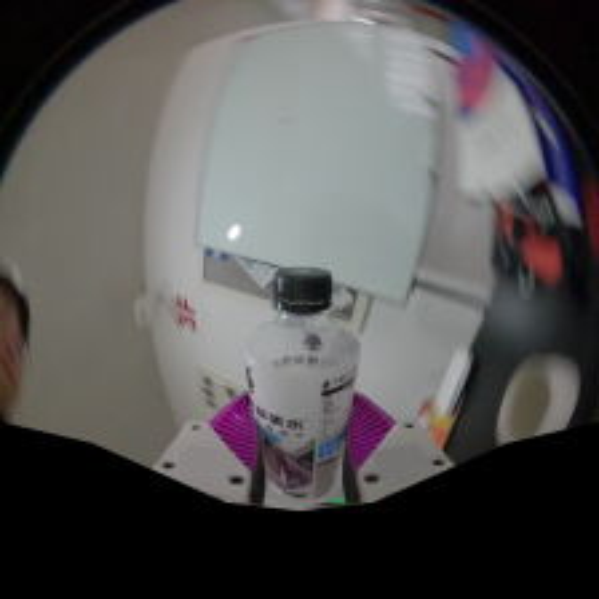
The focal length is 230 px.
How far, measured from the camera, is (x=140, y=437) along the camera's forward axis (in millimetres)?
1772

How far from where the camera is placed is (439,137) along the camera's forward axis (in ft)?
1.54

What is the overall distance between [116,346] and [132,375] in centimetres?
38.3

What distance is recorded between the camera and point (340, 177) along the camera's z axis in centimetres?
65.5

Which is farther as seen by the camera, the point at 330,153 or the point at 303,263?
the point at 303,263

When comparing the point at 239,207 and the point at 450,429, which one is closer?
the point at 450,429

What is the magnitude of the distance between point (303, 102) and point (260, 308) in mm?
1119

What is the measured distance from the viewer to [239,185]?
2.663ft

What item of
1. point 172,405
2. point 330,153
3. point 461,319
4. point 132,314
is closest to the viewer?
point 330,153

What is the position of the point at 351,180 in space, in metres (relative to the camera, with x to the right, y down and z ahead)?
(0.159, -0.364, 0.644)

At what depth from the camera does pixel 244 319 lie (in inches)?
57.41

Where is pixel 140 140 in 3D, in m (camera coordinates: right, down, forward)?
(-1.222, -1.212, 1.118)

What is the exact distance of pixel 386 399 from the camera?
1336mm

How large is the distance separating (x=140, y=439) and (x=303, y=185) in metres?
2.88

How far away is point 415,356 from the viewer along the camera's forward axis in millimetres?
1192

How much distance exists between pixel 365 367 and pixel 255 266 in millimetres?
869

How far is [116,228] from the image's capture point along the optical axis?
4.156ft

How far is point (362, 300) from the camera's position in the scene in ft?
3.84

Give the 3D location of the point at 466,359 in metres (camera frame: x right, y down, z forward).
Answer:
(0.311, 0.114, 0.342)

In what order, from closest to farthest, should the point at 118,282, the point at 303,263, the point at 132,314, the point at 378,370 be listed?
1. the point at 303,263
2. the point at 378,370
3. the point at 118,282
4. the point at 132,314

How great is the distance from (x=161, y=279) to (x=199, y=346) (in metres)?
0.61

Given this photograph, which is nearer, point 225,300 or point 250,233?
point 250,233

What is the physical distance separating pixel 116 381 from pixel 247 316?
146.1cm
